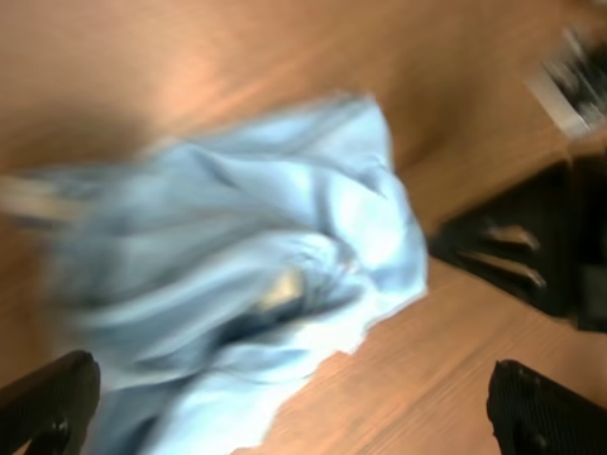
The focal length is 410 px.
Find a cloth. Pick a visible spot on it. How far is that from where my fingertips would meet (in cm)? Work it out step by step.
Where the fingertips would meet: at (292, 373), depth ~ 9.5 cm
Cloth: at (237, 254), depth ~ 23.7 cm
Ahead = object depth - fingertip depth = 23.7 - 9.5 = 14.2 cm
Right of the fingertips ~ -3.3 cm
Down from the fingertips ~ -1.9 cm
Total distance = sqrt(ahead**2 + right**2 + down**2) = sqrt(14.2**2 + (-3.3)**2 + (-1.9)**2) = 14.7 cm
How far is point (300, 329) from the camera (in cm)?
25.7
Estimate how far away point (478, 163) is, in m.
0.334
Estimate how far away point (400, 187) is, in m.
0.277
